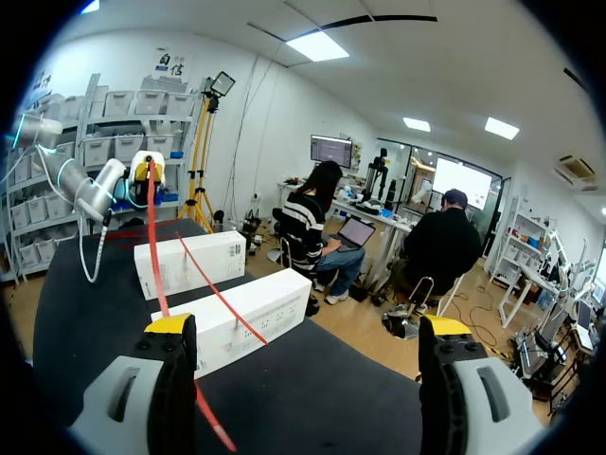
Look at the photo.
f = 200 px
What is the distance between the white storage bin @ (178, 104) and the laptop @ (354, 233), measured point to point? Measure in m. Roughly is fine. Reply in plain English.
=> The Euclidean distance from the white storage bin @ (178, 104) to the laptop @ (354, 233) measures 1.97 m.
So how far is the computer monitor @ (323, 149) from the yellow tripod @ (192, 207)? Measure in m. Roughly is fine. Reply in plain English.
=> The Euclidean distance from the computer monitor @ (323, 149) to the yellow tripod @ (192, 207) measures 1.73 m.
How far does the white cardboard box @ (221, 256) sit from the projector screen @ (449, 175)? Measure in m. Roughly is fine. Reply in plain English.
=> The real-world distance between the projector screen @ (449, 175) and the white cardboard box @ (221, 256) is approximately 2.02 m.
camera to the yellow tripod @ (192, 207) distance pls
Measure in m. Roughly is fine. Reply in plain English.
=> Relative to the camera, the yellow tripod @ (192, 207) sits at a depth of 1.86 m.
